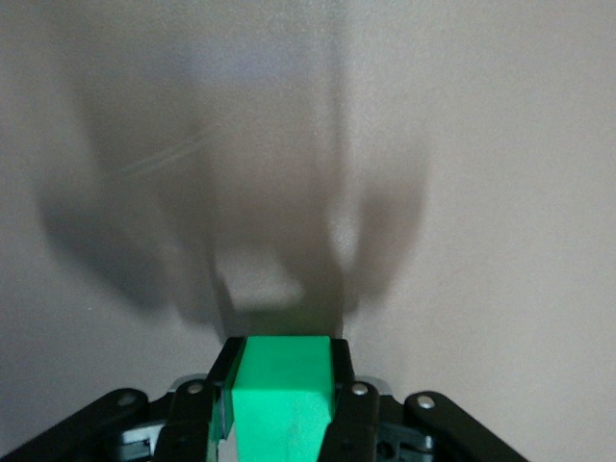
What is the direct line distance between the surface at [55, 418] and the green cube @ [284, 404]? Round it. Answer in a sentence.
distance from the surface at [55, 418] to the green cube @ [284, 404] is roughly 0.13 m
Of the green cube @ [284, 404] and the surface at [558, 238], which sits deeper in the scene? Answer in a sentence.
In terms of distance to the camera, between the green cube @ [284, 404] and the surface at [558, 238] the larger belongs to the surface at [558, 238].
How far is the surface at [242, 372] from where the picture was taken? Round it. Answer in a sentence.
Along the camera's viewing axis, the surface at [242, 372] is 0.13 m out.
I want to know how far the surface at [87, 76] is from the camera. Round it. Answer in a sentence.
The camera sees the surface at [87, 76] at a depth of 0.12 m.
Between the surface at [55, 418] and the surface at [412, 31], which is at greater depth? Answer in a sentence.
Of the two, the surface at [55, 418] and the surface at [412, 31], the farther is the surface at [55, 418].
How far does the camera sit from the surface at [577, 62]? Round it. Answer in a sentence.
The surface at [577, 62] is at a depth of 0.12 m.
distance camera the surface at [187, 201]
Round it. Answer in a sentence.
Along the camera's viewing axis, the surface at [187, 201] is 0.14 m out.
